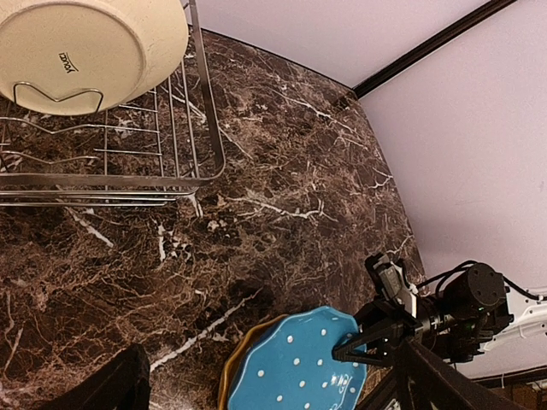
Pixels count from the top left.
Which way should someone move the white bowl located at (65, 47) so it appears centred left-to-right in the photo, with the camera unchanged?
right
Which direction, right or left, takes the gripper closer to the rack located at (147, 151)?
left
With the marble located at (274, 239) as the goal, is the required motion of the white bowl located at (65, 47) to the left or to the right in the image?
right
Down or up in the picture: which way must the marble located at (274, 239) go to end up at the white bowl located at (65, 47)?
up
